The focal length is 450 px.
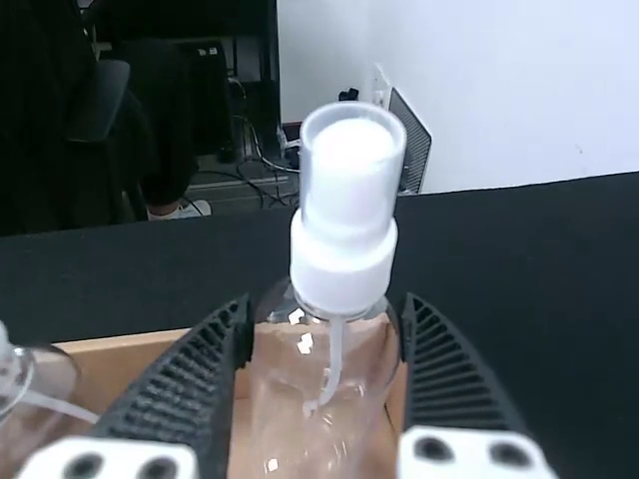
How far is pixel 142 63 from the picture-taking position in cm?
83.1

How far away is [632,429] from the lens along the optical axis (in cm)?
20.1

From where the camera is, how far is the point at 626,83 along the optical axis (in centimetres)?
49.5

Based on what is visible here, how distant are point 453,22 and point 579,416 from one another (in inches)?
30.84

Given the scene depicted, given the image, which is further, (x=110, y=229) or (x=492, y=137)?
(x=492, y=137)

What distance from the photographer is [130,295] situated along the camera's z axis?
26.0 cm

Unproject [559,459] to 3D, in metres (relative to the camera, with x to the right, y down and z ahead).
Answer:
(0.105, 0.096, 0.194)

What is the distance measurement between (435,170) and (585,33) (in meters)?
0.487

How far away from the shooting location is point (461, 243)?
0.920ft

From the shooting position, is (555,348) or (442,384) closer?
(442,384)

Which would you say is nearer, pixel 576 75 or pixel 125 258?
pixel 125 258

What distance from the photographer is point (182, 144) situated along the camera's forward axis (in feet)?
3.002

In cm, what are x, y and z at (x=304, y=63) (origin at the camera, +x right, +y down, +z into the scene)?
(-3.4, -55.8, 147.1)

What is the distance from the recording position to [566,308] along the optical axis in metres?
0.245

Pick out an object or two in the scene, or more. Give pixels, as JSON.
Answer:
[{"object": "capped clear plastic spray bottle", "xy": [319, 400]}]

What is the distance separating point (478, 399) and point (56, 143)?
65.6 centimetres

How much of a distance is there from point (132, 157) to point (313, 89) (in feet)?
2.904

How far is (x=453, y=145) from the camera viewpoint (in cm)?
91.1
